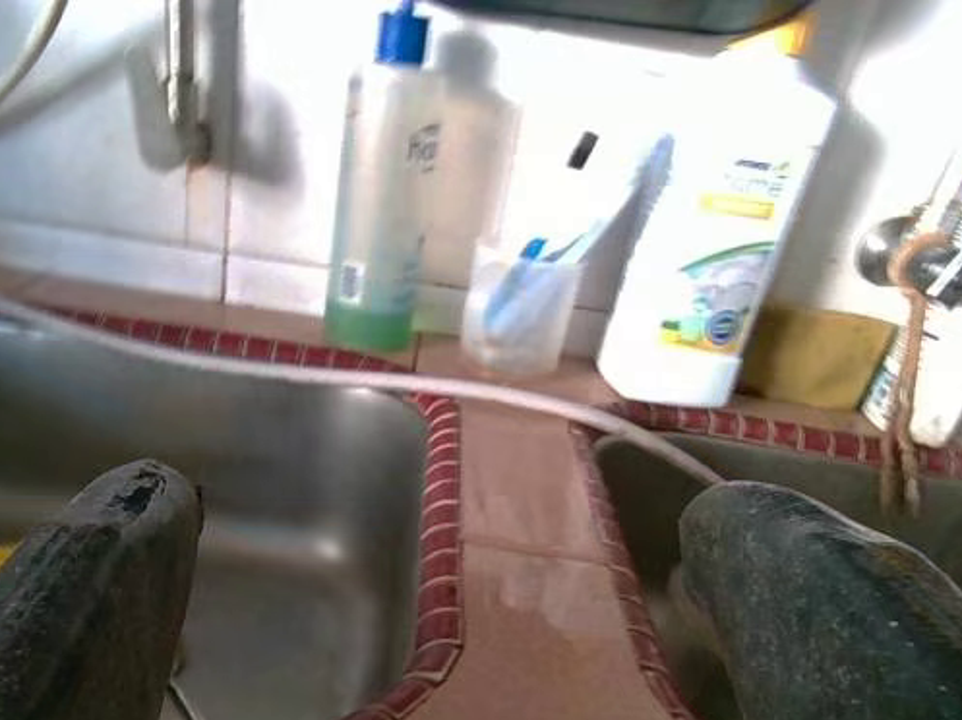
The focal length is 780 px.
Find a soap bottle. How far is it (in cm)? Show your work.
Location: (391, 146)
Edges: (342, 170), (430, 180)
Size in pixels = √((430 − 342)² + (180 − 170)²) = 89 px
Physical size ≈ 5.5 cm
Depth = focal length × physical size / size in pixels = 780 × 5.5 / 89 = 48.2 cm
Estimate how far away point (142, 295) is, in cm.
56.4
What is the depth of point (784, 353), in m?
0.521
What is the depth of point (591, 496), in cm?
38.0
